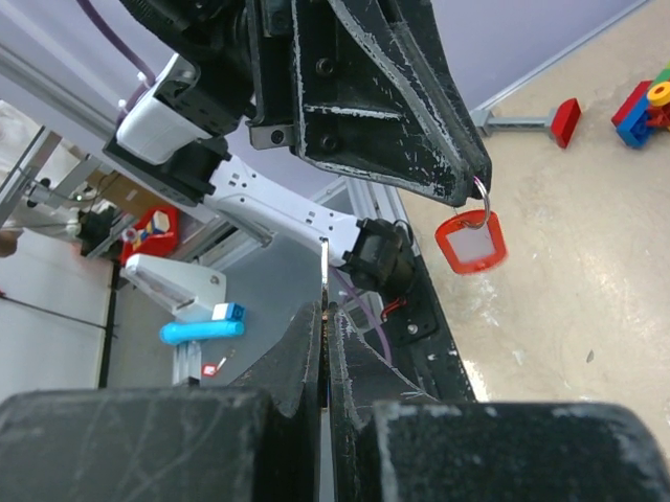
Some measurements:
Prompt: What's the depth of the point at (575, 382) in this frame? A rough figure will do.
Response: approx. 51 cm

Prompt: I'd like to know how much farther the point at (533, 63) is than the point at (490, 329) from where the camera is. A rough figure will do.
Response: approx. 18 cm

Prompt: How far away from the viewer does the point at (662, 133) sit? A rough figure will do.
Response: approx. 57 cm

Prompt: Quick one: the point at (215, 64) or the point at (471, 59), which is farther out from the camera?
Response: the point at (471, 59)

Prompt: From the camera, how far is the point at (394, 208)? A rough figure will do.
Response: approx. 79 cm

Prompt: How long would a straight line from the point at (533, 63) to the point at (471, 59) be? A rough figure will do.
Response: approx. 11 cm

Prompt: What's the as-the-crow-flies distance from the point at (662, 133) to the point at (394, 208)? A rough figure will do.
Response: approx. 39 cm

